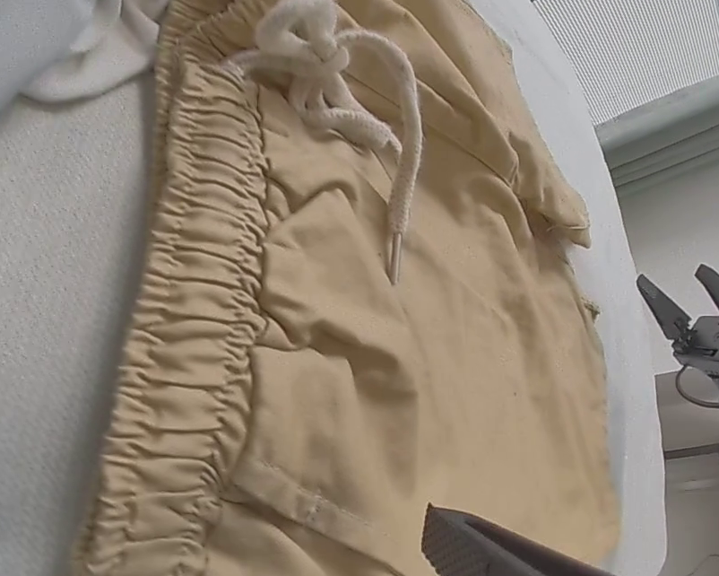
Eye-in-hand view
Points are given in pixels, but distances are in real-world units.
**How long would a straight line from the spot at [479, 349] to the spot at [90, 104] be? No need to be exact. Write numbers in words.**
twenty-one centimetres

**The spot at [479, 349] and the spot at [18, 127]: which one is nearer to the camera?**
the spot at [18, 127]

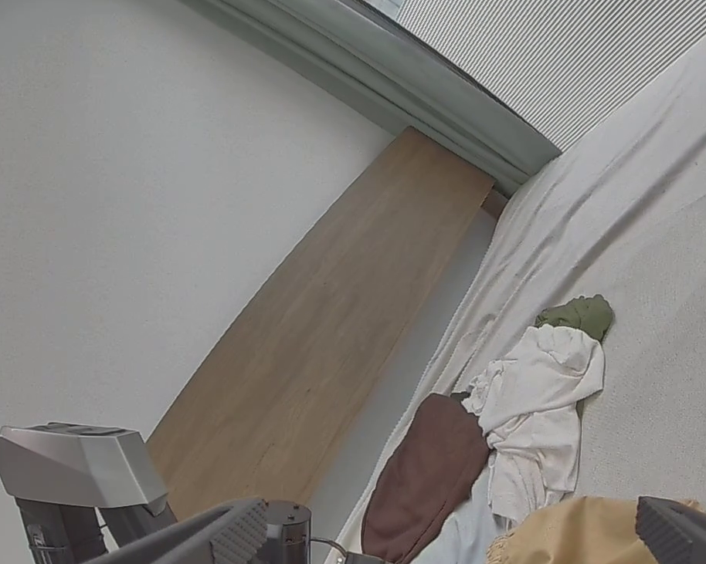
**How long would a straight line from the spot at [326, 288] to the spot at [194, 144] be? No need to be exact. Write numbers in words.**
sixty-six centimetres

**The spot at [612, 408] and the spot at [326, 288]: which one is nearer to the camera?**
the spot at [612, 408]

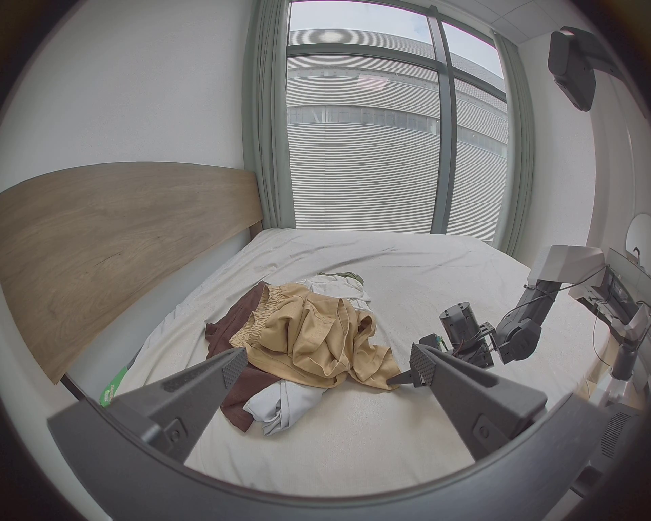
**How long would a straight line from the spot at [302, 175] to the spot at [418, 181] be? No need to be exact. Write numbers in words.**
one hundred three centimetres

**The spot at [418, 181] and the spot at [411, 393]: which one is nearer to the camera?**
the spot at [411, 393]

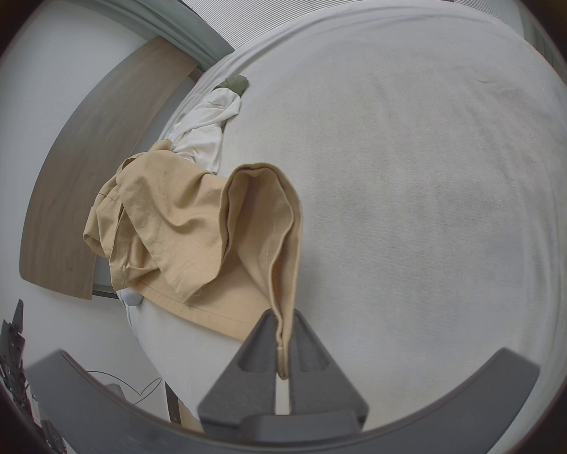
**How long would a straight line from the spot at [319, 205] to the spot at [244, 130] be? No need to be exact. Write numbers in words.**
seventeen centimetres

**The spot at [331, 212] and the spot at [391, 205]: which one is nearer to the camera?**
the spot at [391, 205]

